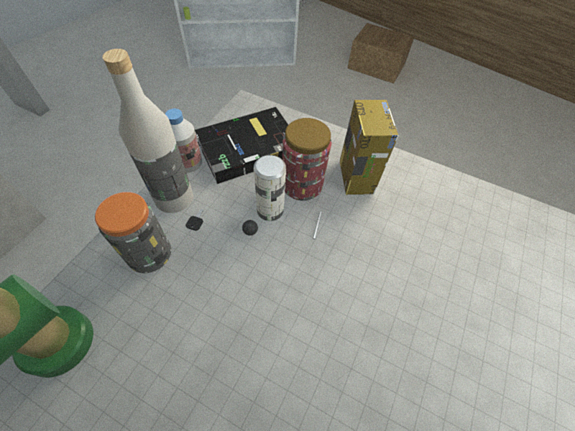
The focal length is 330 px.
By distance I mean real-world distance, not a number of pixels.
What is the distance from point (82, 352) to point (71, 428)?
0.316 ft

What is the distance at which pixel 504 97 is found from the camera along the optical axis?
2.258 m

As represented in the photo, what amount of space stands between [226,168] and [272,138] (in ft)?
0.416

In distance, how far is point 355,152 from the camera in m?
0.608

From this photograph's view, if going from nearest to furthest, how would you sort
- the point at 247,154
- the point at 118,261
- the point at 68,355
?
the point at 68,355 < the point at 118,261 < the point at 247,154

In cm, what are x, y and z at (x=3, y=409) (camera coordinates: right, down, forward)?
(-39.4, 26.9, 46.3)

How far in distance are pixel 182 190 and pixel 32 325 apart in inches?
11.91

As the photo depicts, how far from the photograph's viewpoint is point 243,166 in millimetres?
687

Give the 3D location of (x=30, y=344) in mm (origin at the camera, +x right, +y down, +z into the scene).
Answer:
(-327, 164, 425)

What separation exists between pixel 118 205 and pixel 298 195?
1.050ft

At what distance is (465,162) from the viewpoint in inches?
75.21

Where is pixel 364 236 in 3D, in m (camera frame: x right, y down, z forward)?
(0.148, 0.041, 0.638)

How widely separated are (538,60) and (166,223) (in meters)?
2.684

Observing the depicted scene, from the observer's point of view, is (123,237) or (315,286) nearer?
(123,237)

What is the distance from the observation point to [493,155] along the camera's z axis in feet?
6.399

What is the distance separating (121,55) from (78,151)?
5.629ft

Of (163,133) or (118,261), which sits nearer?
(163,133)

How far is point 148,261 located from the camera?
1.793 feet

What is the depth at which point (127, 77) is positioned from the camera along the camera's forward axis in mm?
435

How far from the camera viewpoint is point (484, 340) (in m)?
0.540

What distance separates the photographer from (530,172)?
189.0 centimetres

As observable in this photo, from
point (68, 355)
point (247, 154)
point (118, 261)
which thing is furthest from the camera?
point (247, 154)
